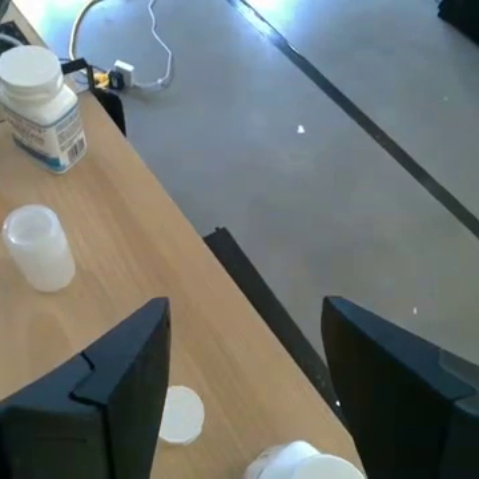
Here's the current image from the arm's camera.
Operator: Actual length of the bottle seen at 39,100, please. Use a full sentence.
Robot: Physically, the bottle seen at 39,100 is about 9.0 centimeters in length.
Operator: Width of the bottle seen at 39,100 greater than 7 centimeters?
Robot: nope
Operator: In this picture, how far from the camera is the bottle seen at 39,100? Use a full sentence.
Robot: In camera coordinates, the bottle seen at 39,100 has a depth of 28.0 centimeters.
